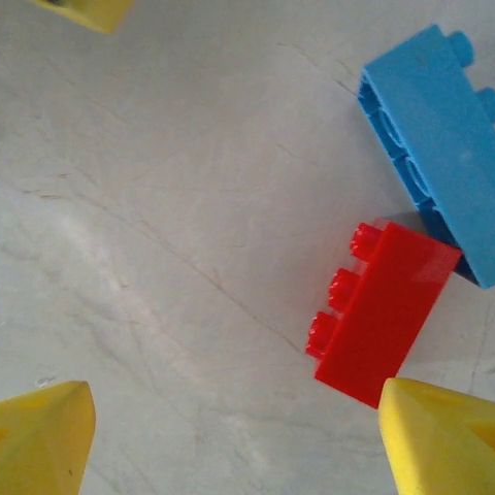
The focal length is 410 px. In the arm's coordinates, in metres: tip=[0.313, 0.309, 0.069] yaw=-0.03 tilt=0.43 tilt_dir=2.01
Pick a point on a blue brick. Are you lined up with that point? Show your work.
Blue brick: at (461, 156)
Going straight down, the gripper lands at: (265, 333)
Offset right in the image ≈ 0.052 m
Offset up in the image ≈ 0.057 m
Image right, in the arm's axes = (cos(yaw), sin(yaw)) = (cos(-0.03), sin(-0.03)) = (1.000, -0.030)
Image up, in the arm's axes = (-sin(yaw), cos(yaw)) = (0.030, 1.000)
Move = offset right · image right + offset up · image up = 0.052 · (1.000, -0.030) + 0.057 · (0.030, 1.000) = (0.054, 0.055) m
New position = tip + move = (0.313, 0.309) + (0.054, 0.055) = (0.367, 0.364) m
Length of the move = √(0.054² + 0.055²) = 0.077 m
Lined up (within 0.02 m)? 0.077 ≥ 0.02, so no
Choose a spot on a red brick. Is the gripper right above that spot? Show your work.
Red brick: at (377, 315)
Going straight down, the gripper lands at: (265, 333)
Offset right in the image ≈ 0.035 m
Offset up in the image ≈ 0.017 m
Image right, in the arm's axes = (cos(yaw), sin(yaw)) = (cos(-0.03), sin(-0.03)) = (1.000, -0.030)
Image up, in the arm's axes = (-sin(yaw), cos(yaw)) = (0.030, 1.000)
Move = offset right · image right + offset up · image up = 0.035 · (1.000, -0.030) + 0.017 · (0.030, 1.000) = (0.036, 0.016) m
New position = tip + move = (0.313, 0.309) + (0.036, 0.016) = (0.349, 0.325) m
Length of the move = √(0.036² + 0.016²) = 0.039 m
Lined up (within 0.02 m)? 0.039 ≥ 0.02, so no
